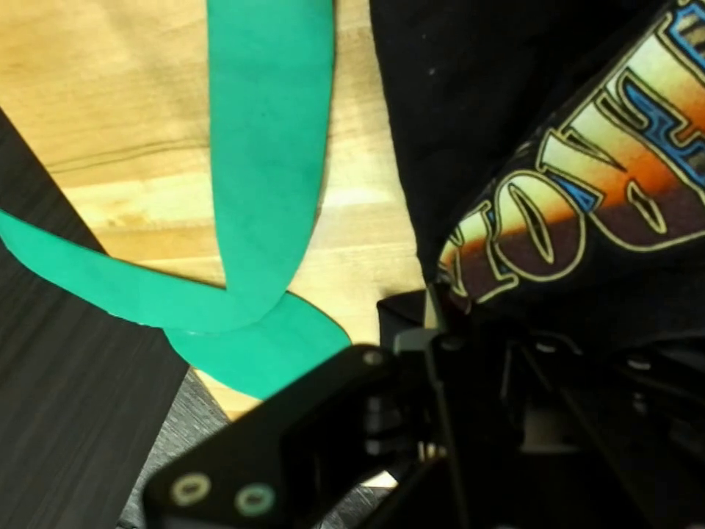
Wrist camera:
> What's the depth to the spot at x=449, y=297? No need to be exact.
15 centimetres
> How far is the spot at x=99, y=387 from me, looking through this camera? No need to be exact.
61 centimetres
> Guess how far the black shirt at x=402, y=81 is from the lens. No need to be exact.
19 centimetres
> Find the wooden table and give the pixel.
x=117, y=148
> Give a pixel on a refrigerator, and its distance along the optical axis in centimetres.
Not found
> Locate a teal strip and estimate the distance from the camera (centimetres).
x=270, y=132, 23 centimetres
